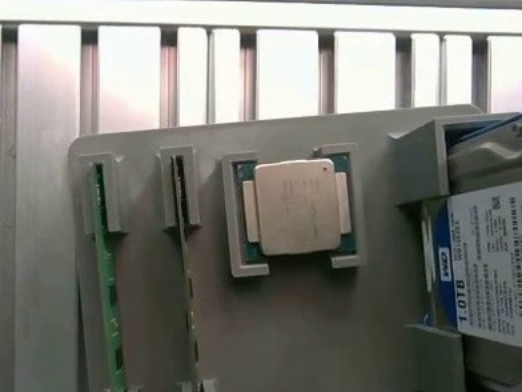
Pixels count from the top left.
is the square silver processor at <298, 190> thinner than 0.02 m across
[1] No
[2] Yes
1
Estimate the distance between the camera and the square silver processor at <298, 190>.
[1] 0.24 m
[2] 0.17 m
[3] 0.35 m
1
